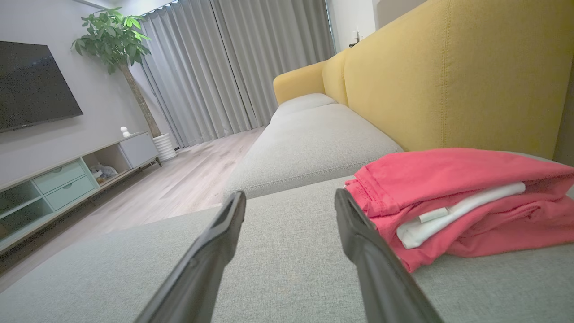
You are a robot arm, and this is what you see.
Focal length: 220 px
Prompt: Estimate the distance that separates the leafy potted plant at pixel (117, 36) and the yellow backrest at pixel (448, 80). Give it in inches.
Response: Close to 136.0 inches.

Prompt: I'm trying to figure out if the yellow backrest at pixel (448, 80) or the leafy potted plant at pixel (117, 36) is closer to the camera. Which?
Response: That's the yellow backrest.

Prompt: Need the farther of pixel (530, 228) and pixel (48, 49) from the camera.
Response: pixel (48, 49)

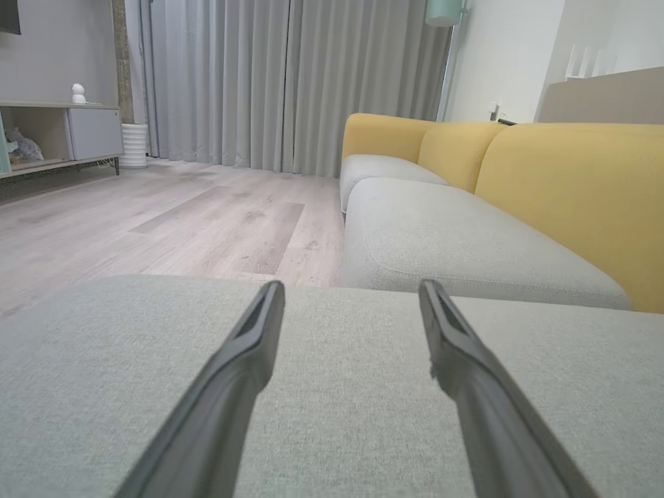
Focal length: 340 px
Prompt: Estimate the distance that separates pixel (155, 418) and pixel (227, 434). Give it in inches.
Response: Close to 7.9 inches.

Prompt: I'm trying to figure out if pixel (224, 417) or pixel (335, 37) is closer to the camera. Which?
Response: That's pixel (224, 417).

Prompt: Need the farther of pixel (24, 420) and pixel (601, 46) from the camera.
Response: pixel (601, 46)

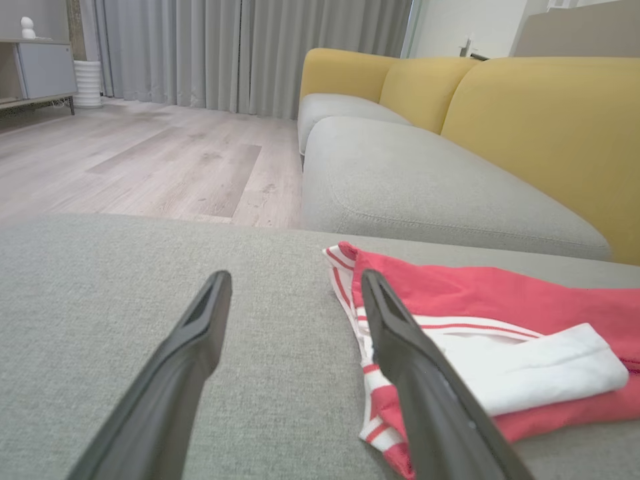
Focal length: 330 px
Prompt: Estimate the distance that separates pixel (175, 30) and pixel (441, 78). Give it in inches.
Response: Close to 104.4 inches.

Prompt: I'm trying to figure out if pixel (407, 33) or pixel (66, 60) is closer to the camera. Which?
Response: That's pixel (66, 60).

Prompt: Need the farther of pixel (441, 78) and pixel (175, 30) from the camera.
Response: pixel (175, 30)

